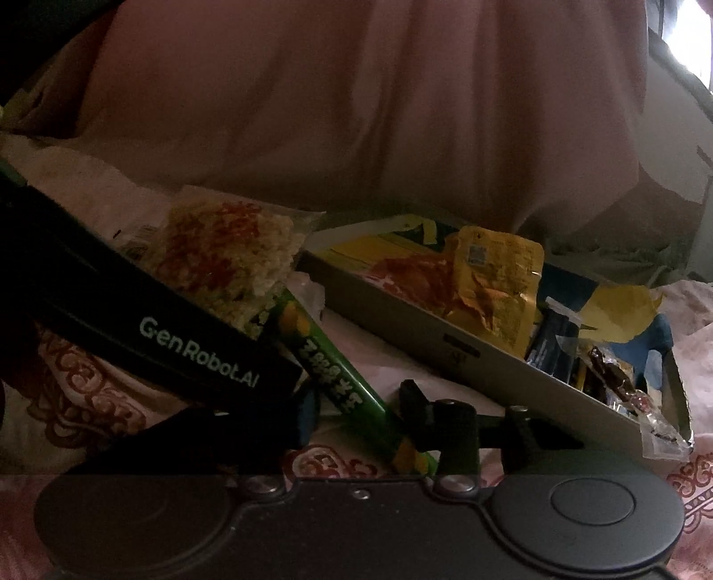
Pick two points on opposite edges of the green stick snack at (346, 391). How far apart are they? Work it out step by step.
Physical span ≈ 1.7 cm
Edge pixels: (333, 403), (362, 378)
Apparent span = √((362 - 333)² + (403 - 378)²) = 38 px
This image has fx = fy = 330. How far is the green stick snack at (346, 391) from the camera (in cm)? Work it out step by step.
Depth = focal length × physical span / apparent span = 330 × 1.7 / 38 = 14.8 cm
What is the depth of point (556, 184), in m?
0.323
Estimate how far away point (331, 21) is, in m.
0.317
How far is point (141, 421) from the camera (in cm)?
10.9
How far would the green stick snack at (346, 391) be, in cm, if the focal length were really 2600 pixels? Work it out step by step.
Depth = focal length × physical span / apparent span = 2600 × 1.7 / 38 = 116.3 cm
